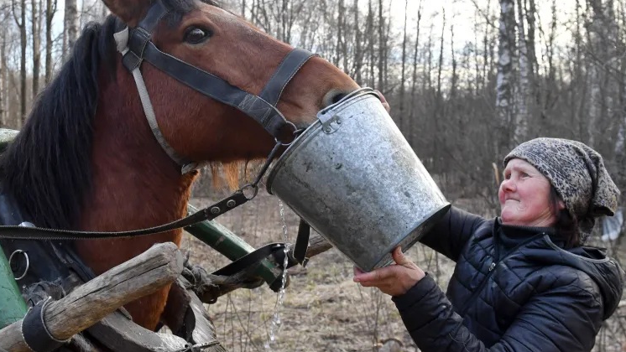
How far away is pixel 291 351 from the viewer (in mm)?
4895

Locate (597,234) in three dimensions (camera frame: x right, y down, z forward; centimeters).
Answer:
(371, 76, 674)

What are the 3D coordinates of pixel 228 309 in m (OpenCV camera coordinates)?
(-0.97, 1.54, 5.85)

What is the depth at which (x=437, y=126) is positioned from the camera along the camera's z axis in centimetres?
1892

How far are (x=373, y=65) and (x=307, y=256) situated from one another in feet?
64.6

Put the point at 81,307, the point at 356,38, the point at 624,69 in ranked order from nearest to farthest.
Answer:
the point at 81,307 < the point at 624,69 < the point at 356,38

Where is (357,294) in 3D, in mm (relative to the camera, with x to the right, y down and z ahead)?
(566, 1502, 6471)

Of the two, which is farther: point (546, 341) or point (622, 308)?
point (622, 308)

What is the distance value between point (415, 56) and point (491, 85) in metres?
6.60

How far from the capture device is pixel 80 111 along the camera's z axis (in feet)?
5.74

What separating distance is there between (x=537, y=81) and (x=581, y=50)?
5166mm

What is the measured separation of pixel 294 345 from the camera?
501 centimetres

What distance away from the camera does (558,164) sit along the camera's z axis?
1.73 meters

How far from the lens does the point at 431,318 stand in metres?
1.50

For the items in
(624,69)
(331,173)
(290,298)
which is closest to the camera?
(331,173)

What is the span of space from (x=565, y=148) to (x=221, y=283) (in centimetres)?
153

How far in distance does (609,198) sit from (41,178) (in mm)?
1917

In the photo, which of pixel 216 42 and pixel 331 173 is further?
pixel 216 42

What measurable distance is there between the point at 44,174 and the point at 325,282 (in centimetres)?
579

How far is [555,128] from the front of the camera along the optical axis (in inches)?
462

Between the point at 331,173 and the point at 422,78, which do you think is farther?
the point at 422,78

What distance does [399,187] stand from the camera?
1.49 m

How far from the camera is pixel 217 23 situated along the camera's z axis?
5.86ft
